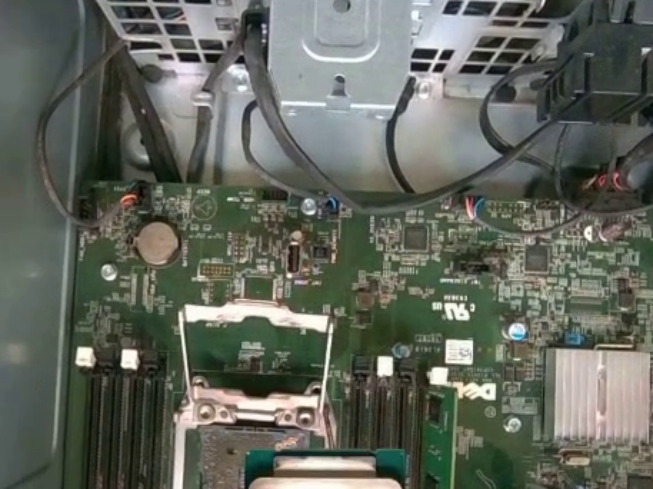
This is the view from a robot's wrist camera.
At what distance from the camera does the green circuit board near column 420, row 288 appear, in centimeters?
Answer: Close to 27.0 cm.
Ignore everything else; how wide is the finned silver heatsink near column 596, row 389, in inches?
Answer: Around 1.8 in across.
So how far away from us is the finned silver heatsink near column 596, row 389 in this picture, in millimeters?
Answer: 256 mm or so.
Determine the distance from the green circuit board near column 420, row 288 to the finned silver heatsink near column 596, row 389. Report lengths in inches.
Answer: ~3.6 in
